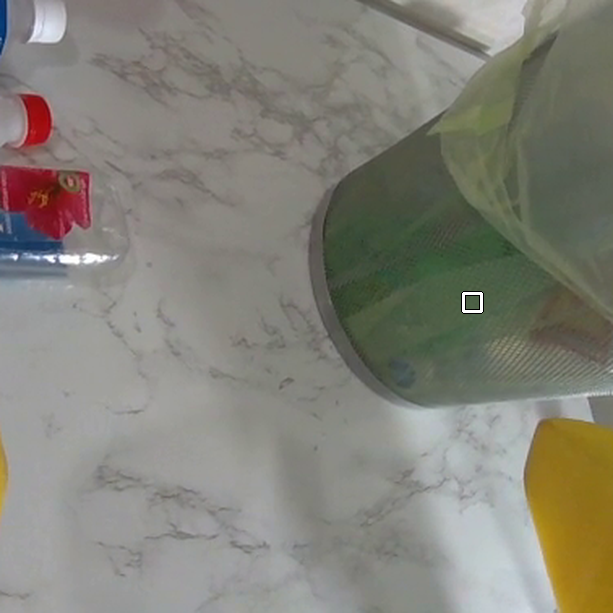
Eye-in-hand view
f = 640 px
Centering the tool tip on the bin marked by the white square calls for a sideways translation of 5.0 in right.
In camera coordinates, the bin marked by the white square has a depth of 15.6 in.
